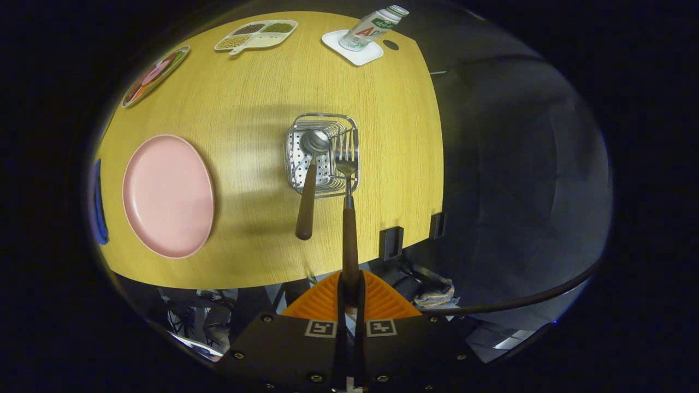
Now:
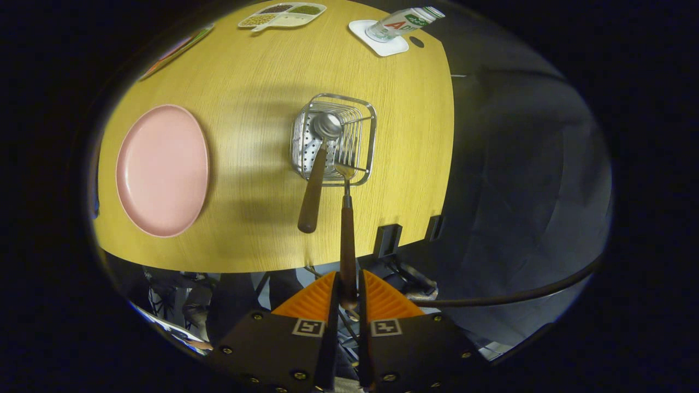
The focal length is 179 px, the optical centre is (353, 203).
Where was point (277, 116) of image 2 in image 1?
[268, 138]
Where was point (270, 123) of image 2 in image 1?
[262, 145]
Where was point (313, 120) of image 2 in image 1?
[302, 138]
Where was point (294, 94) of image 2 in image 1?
[281, 115]
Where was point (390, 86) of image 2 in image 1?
[370, 94]
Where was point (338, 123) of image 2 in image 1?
[326, 138]
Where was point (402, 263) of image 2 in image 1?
[414, 265]
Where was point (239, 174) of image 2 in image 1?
[241, 194]
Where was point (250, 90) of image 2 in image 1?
[240, 115]
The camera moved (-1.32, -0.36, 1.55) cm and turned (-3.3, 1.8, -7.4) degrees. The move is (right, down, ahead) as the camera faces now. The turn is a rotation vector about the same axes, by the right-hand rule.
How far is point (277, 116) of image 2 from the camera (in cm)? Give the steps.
Match in image 1: (268, 138)
Lens distortion: too large to triangulate
Estimated depth ≈ 21.5 cm
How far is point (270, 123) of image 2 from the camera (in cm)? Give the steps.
Match in image 1: (262, 145)
Lens distortion: too large to triangulate
Estimated depth ≈ 21.4 cm
